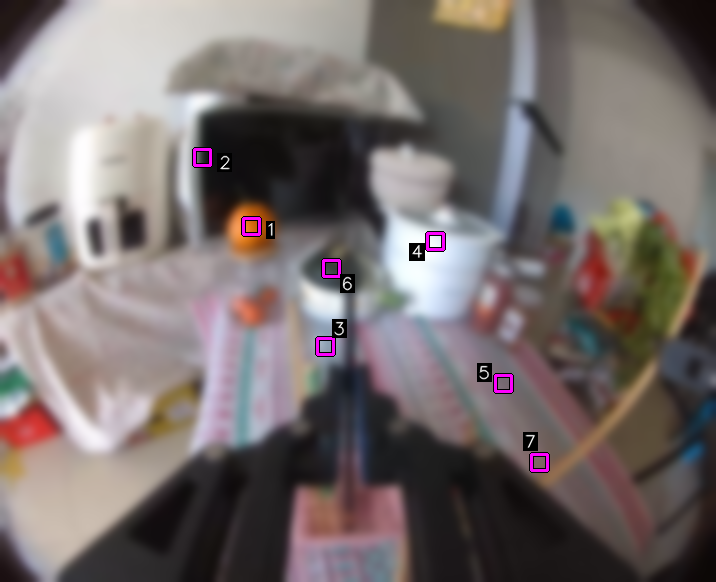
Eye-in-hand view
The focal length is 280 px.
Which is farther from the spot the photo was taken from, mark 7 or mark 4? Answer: mark 4
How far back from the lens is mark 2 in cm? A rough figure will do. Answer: 38
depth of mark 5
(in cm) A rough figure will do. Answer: 40
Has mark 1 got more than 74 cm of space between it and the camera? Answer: No
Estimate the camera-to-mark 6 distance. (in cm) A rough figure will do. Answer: 46
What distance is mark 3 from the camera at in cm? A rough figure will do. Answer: 44
